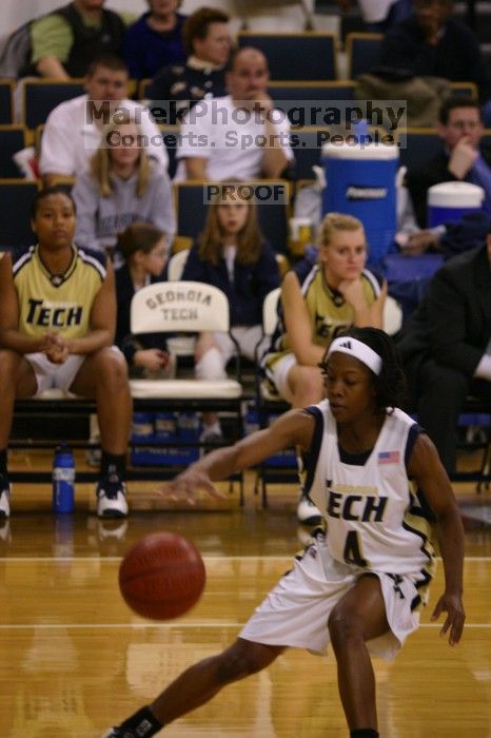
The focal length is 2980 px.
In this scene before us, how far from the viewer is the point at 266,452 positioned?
800 centimetres

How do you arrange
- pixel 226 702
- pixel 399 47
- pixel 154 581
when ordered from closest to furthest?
pixel 154 581
pixel 226 702
pixel 399 47

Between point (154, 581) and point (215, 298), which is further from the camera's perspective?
point (215, 298)

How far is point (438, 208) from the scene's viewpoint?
17.3 m

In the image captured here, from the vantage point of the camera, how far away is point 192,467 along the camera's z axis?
301 inches

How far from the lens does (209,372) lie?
1560 centimetres

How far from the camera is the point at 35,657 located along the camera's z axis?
33.4 feet

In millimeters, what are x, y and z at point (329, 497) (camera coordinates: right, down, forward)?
(233, 356, 8307)

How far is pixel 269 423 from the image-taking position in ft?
51.0

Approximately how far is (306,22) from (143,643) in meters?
13.2

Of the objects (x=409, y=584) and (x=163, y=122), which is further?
(x=163, y=122)

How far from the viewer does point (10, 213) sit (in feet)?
58.2

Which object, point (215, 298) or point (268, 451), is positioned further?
point (215, 298)

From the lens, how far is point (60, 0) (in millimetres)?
22811

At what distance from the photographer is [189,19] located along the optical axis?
19533mm

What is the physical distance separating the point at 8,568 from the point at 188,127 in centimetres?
669

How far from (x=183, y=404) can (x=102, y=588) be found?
9.89 ft

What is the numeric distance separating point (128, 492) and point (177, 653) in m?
5.20

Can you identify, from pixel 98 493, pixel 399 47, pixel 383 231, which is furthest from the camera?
pixel 399 47

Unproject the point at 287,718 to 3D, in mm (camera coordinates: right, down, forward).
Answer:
(127, 1062, 9070)

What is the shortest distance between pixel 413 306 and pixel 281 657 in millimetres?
6349

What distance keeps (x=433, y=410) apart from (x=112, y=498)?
159cm

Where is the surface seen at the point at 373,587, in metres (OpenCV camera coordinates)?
(0.34, 0.59, 8.02)
